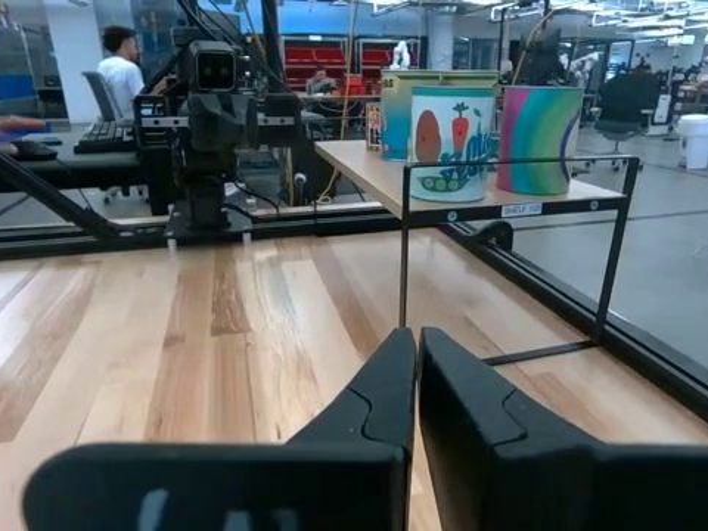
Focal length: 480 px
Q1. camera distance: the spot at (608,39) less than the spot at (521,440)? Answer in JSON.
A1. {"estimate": false}

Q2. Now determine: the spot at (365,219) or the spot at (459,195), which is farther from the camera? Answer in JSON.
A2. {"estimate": "spot at (365,219)"}

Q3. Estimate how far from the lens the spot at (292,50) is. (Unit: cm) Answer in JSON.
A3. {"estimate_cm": 385.2}

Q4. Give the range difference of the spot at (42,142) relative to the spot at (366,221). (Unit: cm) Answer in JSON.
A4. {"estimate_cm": 40.2}

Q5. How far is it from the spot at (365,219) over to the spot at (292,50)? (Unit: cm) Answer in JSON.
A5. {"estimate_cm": 351.9}

